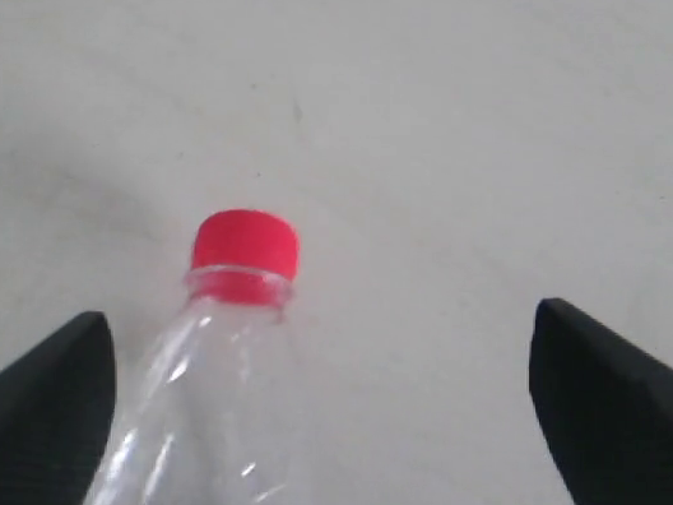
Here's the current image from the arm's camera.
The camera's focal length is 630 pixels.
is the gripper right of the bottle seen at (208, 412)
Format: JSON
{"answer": true}
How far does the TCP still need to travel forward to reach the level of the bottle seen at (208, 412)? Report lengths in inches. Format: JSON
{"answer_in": 2.4}
